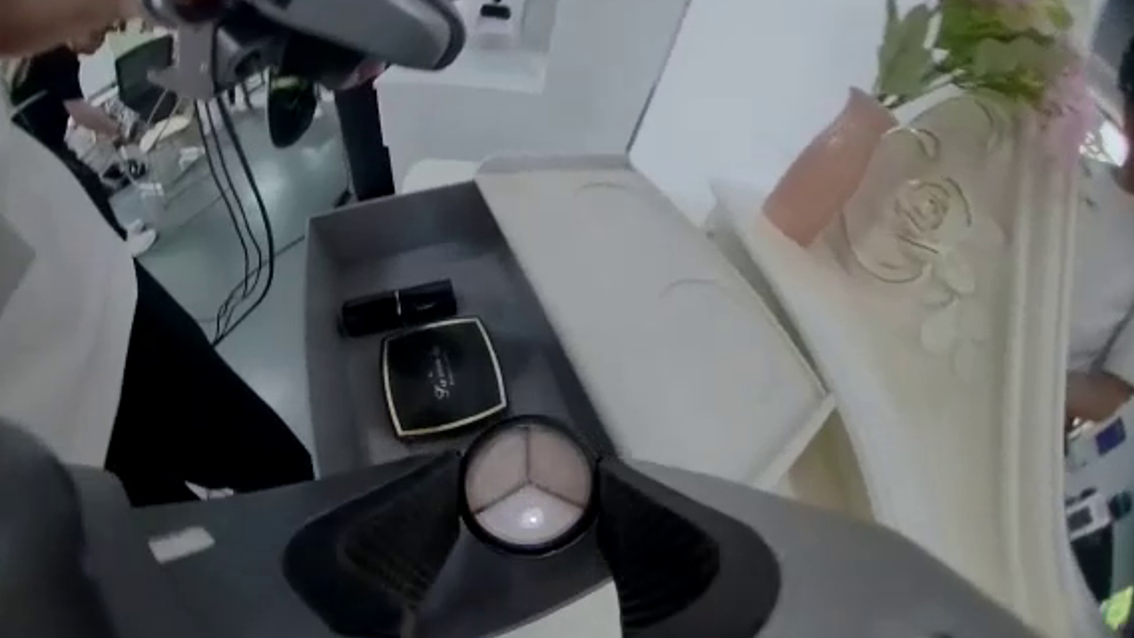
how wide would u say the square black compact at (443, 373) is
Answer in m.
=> 0.066
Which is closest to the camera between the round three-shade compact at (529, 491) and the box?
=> round three-shade compact
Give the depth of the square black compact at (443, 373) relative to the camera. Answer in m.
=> 0.163
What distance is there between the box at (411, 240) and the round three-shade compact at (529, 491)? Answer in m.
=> 0.197
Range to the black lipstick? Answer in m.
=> 0.185
